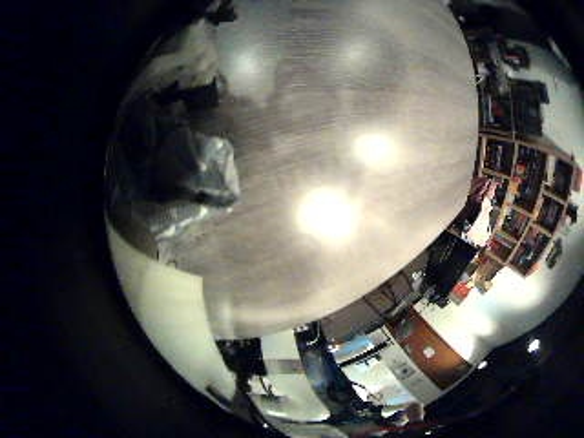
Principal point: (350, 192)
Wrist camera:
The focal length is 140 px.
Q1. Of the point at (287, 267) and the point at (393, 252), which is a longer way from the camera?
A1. point at (393, 252)

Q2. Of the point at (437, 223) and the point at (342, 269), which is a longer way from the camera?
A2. point at (437, 223)

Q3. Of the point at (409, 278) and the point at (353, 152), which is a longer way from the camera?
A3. point at (409, 278)

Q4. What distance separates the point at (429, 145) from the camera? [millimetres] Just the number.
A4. 146

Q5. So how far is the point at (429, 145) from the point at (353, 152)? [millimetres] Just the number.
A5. 103

